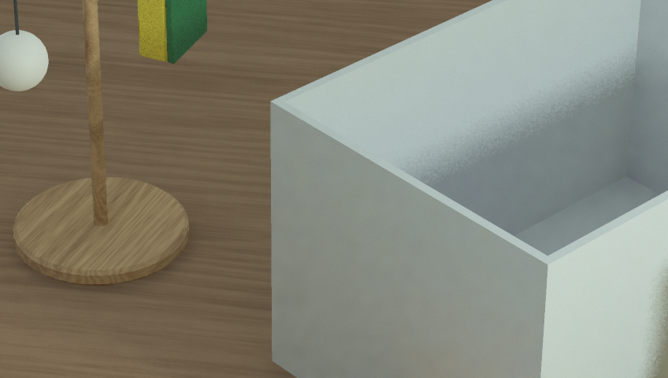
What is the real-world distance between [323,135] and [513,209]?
1.020ft

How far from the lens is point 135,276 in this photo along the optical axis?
1926mm

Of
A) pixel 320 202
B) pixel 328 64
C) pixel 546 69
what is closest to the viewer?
pixel 320 202

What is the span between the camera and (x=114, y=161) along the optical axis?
207.1cm

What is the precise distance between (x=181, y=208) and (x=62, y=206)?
0.305 feet

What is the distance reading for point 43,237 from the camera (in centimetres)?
195.4

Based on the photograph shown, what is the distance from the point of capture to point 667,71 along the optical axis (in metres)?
1.972

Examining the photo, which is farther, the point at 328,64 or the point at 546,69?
the point at 328,64

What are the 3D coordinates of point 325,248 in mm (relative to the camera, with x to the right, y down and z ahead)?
(-6, 41, 1743)

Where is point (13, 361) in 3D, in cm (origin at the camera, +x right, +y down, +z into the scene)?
(-23.2, 12.5, 184.4)

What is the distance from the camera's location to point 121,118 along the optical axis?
2128 millimetres

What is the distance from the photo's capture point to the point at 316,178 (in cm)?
172.1

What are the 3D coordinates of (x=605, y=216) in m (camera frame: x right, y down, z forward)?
(0.214, 0.021, 2.005)

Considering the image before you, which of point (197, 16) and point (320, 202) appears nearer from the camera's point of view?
point (320, 202)

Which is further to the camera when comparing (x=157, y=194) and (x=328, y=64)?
(x=328, y=64)

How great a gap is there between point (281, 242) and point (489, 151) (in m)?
0.212

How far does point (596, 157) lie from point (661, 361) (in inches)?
13.21

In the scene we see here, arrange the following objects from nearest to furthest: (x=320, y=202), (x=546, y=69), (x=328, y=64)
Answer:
1. (x=320, y=202)
2. (x=546, y=69)
3. (x=328, y=64)

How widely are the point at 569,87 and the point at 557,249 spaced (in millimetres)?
125

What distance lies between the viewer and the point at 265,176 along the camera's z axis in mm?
2055

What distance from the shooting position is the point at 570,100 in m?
1.957

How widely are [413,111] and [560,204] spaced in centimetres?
22.6

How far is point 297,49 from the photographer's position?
222.7 centimetres
